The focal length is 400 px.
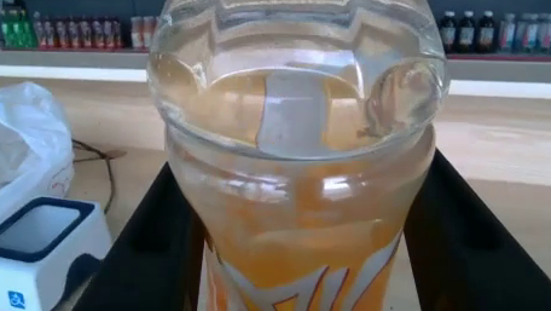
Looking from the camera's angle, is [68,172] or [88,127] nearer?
[68,172]

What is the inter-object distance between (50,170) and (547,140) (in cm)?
69.5

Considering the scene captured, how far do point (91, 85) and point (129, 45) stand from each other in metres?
1.63

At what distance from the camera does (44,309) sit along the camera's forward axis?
1.223ft

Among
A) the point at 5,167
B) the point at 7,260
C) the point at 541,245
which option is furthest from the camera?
the point at 5,167

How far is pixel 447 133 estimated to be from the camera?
601 millimetres

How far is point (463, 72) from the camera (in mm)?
524

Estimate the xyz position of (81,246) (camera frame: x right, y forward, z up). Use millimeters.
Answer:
(-204, 418, -96)

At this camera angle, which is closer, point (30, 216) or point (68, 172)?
point (30, 216)

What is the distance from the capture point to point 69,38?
80.11 inches

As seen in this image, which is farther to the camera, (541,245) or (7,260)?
(541,245)

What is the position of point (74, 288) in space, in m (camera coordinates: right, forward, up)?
(-0.209, 0.412, -0.138)

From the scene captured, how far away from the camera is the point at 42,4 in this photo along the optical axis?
7.598 feet

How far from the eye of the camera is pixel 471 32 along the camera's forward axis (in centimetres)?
178.4

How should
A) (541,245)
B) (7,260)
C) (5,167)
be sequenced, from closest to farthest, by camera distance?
1. (7,260)
2. (541,245)
3. (5,167)

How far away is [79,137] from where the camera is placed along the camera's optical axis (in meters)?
0.81

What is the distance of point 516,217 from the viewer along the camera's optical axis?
0.52 meters

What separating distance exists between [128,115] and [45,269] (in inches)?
17.52

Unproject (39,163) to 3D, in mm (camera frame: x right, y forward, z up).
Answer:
(-307, 512, -11)

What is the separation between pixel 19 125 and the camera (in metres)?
0.56

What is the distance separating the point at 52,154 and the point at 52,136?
3.3 cm

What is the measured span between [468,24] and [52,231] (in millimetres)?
1894

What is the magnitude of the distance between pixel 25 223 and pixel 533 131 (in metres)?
0.66
